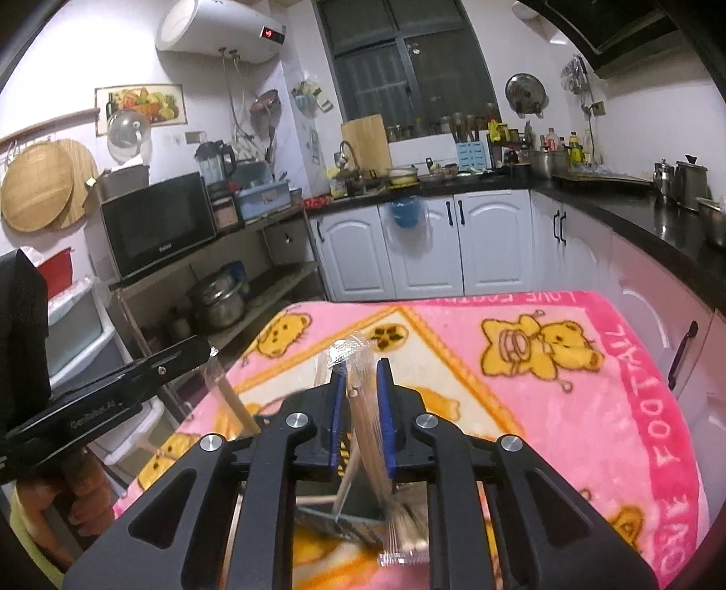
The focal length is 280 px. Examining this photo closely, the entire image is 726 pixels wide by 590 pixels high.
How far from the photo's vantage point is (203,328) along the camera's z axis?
3.517 ft

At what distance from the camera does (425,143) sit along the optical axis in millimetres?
1669

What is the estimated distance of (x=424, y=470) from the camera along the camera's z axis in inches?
2.52

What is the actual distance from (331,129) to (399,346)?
1921 mm

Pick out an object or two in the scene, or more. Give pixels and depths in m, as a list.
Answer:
- microwave (159, 223): 0.715 m
- pink bear-print blanket (566, 372): 0.312 m
- holder (353, 513): 0.151 m

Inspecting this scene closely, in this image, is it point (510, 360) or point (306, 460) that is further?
point (510, 360)

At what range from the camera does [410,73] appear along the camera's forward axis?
5.042ft

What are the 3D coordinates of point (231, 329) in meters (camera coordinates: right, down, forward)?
(-0.532, 0.129, 1.059)

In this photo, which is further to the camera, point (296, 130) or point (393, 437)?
point (296, 130)

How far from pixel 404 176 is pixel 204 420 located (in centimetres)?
168.1

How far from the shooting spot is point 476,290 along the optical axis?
148.8 cm

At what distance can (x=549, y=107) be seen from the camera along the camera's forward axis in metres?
1.196

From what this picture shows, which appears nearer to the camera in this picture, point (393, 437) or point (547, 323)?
point (393, 437)

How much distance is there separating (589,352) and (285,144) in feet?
6.525

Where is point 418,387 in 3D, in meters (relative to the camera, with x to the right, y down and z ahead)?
(0.085, 0.130, 0.385)

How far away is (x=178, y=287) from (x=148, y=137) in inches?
30.32

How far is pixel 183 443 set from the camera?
35.1cm

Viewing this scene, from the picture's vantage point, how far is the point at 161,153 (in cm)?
100.0
